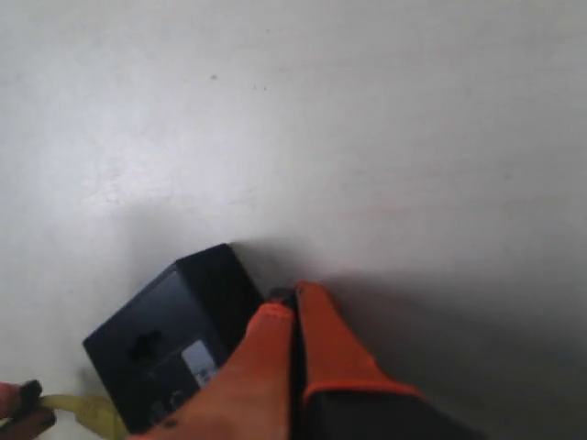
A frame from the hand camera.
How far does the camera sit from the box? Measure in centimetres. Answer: 12.0
